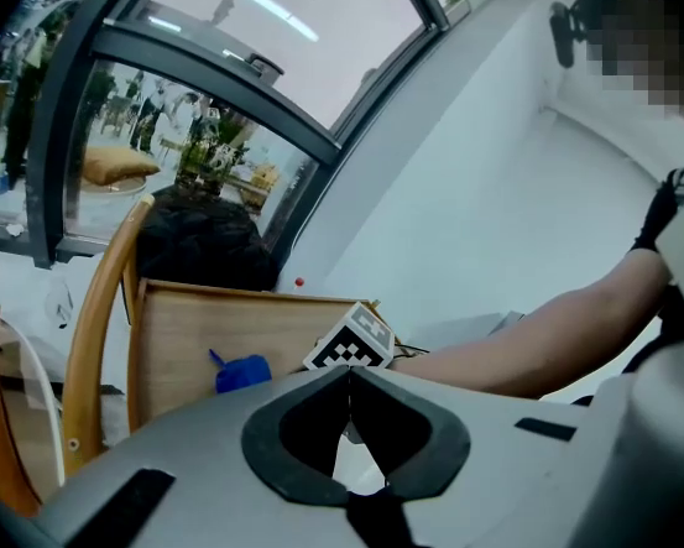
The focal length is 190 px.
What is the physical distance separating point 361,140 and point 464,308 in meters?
1.168

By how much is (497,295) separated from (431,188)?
89.6 centimetres

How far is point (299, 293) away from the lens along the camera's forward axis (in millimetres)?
716

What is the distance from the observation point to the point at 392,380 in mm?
82

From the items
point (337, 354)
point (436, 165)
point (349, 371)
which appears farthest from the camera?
point (436, 165)

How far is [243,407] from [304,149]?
0.717 metres

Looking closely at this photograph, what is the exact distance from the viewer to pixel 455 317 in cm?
114.7

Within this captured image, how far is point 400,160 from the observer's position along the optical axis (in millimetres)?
504

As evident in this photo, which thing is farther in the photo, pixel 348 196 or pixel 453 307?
pixel 453 307

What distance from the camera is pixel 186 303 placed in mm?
268

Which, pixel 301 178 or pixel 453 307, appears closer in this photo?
pixel 301 178

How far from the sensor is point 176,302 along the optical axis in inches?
10.08

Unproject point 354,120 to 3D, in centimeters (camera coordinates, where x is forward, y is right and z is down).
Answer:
(56.8, 4.3, -55.7)

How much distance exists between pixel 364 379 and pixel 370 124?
2.540ft

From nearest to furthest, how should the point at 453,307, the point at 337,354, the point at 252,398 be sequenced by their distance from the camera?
the point at 252,398, the point at 337,354, the point at 453,307

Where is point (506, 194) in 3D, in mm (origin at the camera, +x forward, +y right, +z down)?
(920, 1059, -519)

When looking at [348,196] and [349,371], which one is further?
[348,196]

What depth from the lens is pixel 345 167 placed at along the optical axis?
24.93 inches

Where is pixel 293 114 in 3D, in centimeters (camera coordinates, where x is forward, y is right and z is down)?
(46.7, -15.0, -49.3)

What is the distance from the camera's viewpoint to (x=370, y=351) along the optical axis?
16.5 centimetres

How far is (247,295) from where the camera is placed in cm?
36.6

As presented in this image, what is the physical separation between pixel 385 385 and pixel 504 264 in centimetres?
136.9

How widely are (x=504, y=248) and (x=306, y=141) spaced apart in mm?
1275
